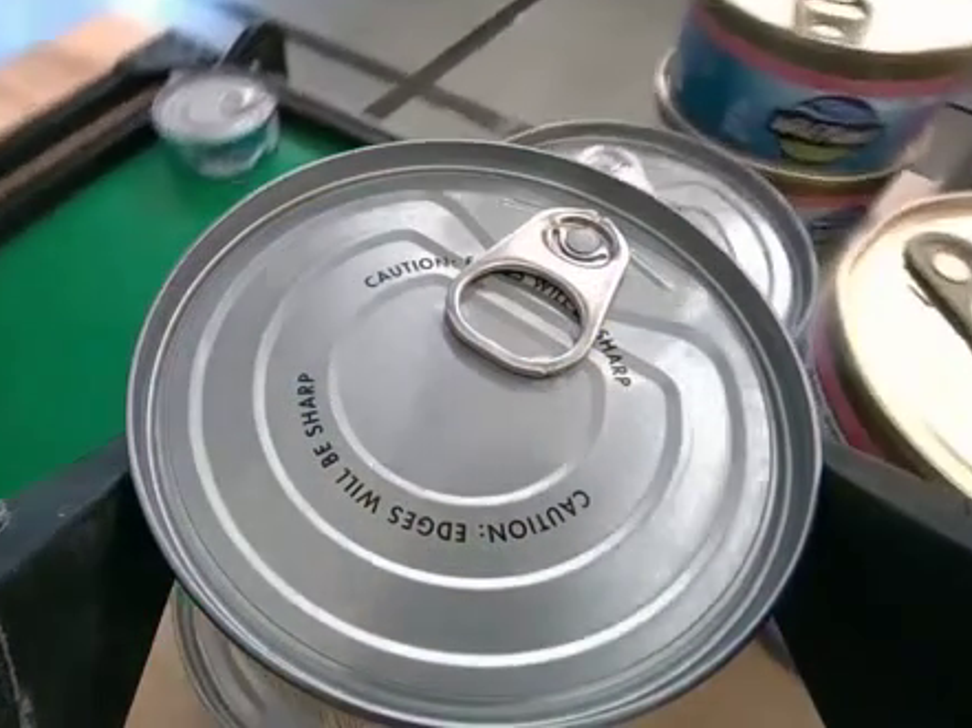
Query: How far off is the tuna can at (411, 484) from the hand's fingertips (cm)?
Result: 3.2 cm
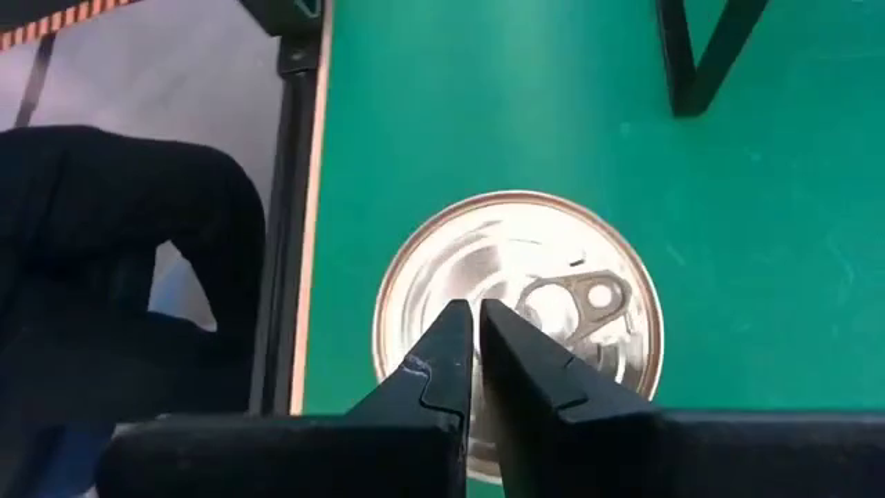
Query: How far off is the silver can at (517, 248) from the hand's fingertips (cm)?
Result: 3.0 cm
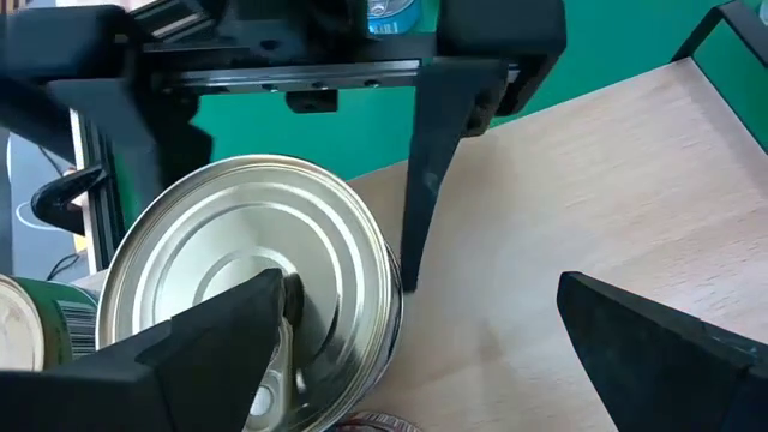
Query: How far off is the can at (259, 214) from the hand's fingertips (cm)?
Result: 5.4 cm
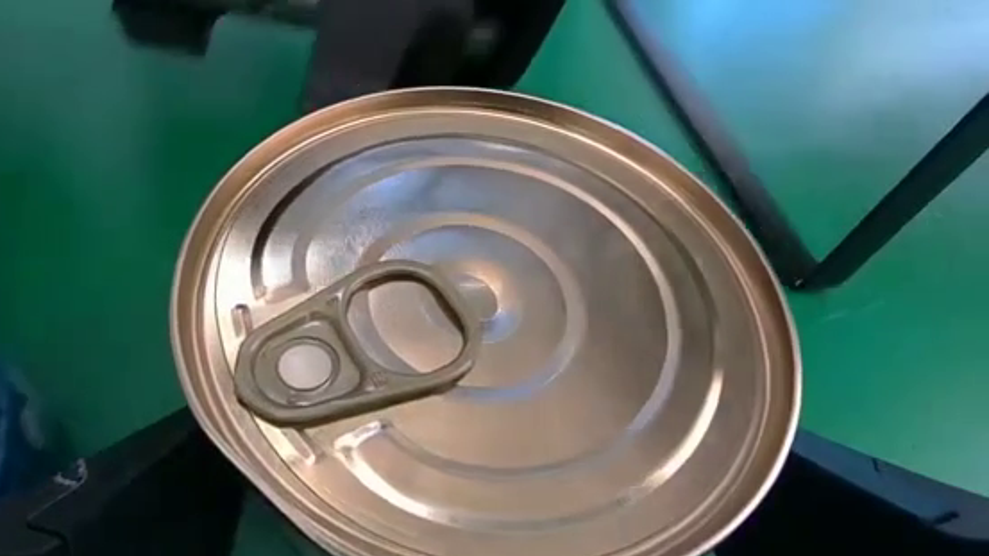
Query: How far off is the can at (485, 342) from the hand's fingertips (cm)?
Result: 2.7 cm
